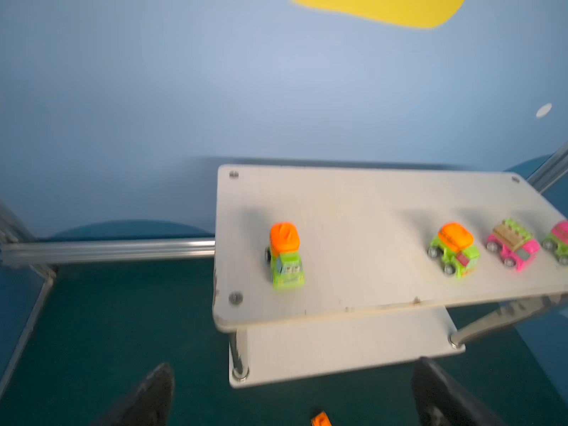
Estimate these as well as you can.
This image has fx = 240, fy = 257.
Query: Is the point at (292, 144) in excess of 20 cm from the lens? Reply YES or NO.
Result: YES
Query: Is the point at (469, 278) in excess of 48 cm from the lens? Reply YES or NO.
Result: NO
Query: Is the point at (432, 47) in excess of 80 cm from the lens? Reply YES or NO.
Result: NO
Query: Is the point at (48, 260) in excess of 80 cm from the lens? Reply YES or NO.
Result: NO
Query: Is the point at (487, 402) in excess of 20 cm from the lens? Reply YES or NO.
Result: YES
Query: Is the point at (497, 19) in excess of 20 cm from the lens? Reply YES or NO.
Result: YES
